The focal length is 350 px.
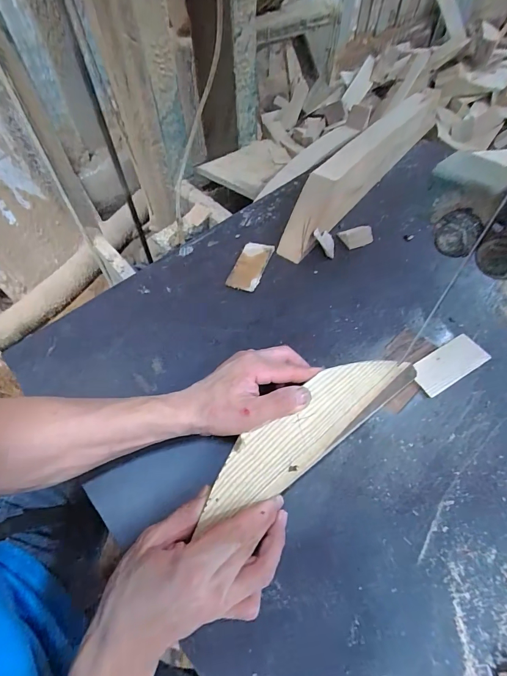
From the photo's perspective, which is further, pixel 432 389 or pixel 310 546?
pixel 432 389

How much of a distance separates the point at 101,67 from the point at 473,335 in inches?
63.81

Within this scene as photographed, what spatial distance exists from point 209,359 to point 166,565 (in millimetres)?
216

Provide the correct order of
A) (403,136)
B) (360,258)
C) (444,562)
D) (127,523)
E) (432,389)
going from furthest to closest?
1. (403,136)
2. (360,258)
3. (432,389)
4. (127,523)
5. (444,562)

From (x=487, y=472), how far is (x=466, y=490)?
30 millimetres

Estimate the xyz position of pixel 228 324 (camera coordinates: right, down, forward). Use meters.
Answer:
(-0.032, -0.016, 0.439)

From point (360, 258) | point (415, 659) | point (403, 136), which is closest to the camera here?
point (415, 659)

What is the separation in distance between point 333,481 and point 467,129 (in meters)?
0.826

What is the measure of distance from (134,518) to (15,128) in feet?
4.770

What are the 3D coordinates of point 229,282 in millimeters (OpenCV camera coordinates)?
(-32, -76, 477)

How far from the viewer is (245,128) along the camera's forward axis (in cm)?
82.0

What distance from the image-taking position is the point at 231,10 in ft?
2.143

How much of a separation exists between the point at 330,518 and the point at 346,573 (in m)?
0.043

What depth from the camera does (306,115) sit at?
873mm

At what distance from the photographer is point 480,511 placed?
1.063ft

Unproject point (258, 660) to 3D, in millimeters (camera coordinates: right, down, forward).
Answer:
(4, 245, 267)

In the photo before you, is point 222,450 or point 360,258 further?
point 360,258

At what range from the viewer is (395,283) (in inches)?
19.04

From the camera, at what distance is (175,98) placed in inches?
26.24

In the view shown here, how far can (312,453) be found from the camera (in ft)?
1.028

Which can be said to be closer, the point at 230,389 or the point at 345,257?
the point at 230,389

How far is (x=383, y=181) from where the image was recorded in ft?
2.013

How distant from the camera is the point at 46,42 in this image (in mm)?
1365
